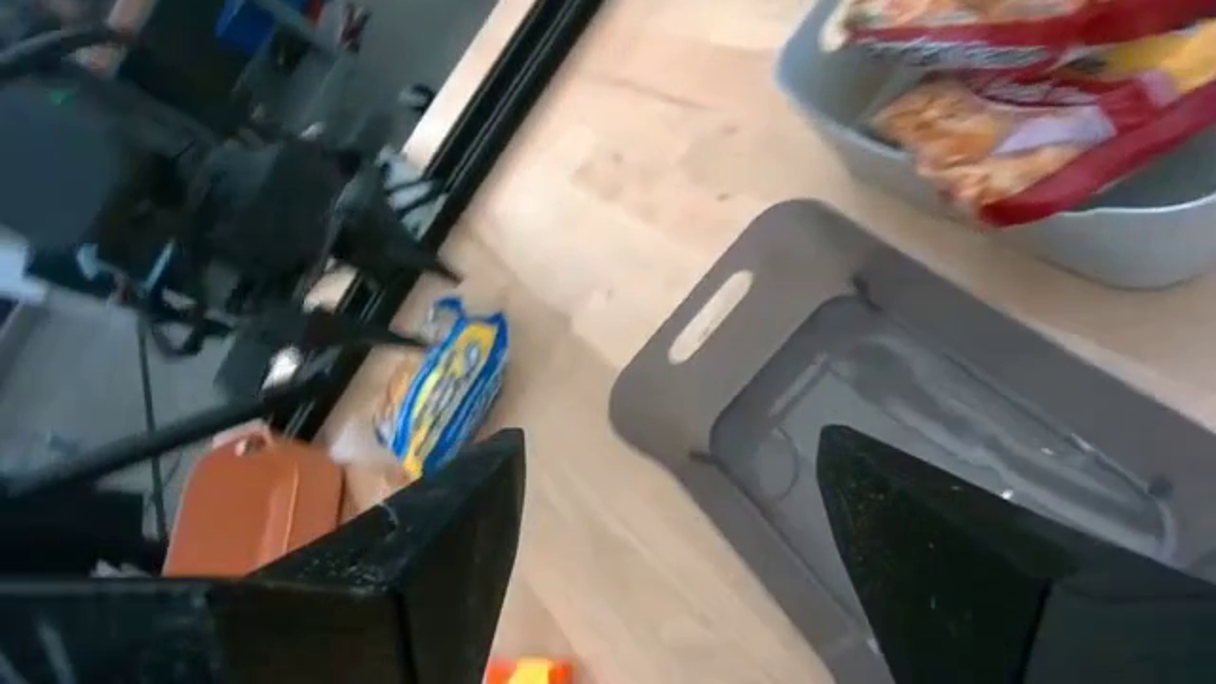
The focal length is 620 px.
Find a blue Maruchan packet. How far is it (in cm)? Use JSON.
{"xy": [441, 398], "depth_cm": 45.2}
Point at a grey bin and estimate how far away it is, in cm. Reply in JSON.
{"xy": [1133, 240], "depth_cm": 21.5}
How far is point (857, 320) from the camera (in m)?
0.320
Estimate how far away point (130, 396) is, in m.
3.409
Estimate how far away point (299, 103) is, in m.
2.483
